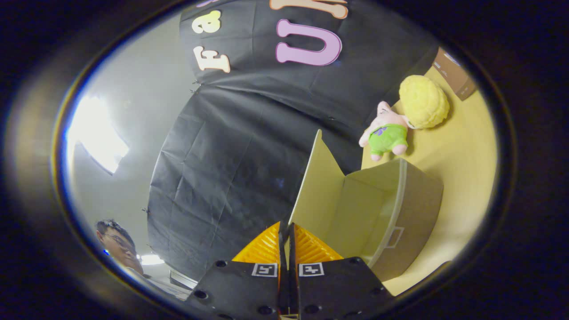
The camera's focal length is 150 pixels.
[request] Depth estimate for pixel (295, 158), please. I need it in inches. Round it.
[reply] 32 in
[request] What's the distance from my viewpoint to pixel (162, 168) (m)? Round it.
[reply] 0.85 m
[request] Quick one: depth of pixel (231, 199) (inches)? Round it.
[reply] 31 in
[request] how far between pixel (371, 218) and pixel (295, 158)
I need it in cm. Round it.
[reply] 57 cm
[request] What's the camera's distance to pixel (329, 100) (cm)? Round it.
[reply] 69 cm
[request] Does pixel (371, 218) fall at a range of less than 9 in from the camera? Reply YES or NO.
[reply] NO
